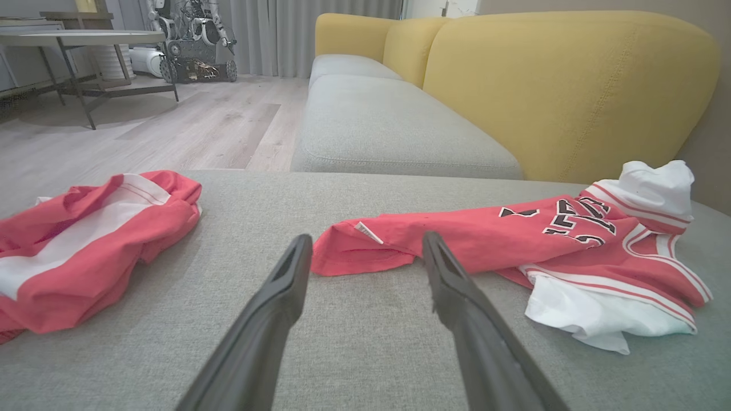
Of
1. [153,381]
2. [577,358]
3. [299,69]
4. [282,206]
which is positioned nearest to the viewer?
[153,381]

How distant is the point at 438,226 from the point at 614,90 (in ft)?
1.889

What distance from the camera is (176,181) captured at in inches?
12.53

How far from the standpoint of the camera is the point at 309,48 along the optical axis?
3.276 metres

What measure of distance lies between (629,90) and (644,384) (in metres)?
0.591

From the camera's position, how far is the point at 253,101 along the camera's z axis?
7.341 feet

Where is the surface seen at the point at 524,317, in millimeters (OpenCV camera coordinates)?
(133, 83, 231)

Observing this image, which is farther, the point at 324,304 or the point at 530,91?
the point at 530,91

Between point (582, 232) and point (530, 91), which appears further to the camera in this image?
point (530, 91)

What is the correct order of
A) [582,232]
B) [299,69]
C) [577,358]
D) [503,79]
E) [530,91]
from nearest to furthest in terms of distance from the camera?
[577,358], [582,232], [530,91], [503,79], [299,69]

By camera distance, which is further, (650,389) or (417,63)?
(417,63)

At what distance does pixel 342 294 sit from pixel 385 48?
9.070 ft

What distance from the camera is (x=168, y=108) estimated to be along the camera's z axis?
6.226 feet

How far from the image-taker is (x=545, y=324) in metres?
0.214

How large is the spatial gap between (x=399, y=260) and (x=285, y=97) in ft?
8.408

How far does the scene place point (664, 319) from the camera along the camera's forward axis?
22.4 centimetres

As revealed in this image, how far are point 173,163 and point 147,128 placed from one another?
573 mm

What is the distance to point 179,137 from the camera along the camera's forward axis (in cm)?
148.5

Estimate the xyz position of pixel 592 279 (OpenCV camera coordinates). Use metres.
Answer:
(0.208, 0.057, 0.249)

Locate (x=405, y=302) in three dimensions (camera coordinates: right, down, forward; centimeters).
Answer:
(3.4, 7.1, 23.4)

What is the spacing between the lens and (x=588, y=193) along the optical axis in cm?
36.6

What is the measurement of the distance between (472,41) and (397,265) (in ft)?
3.620

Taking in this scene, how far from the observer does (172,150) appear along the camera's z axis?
1.331 metres
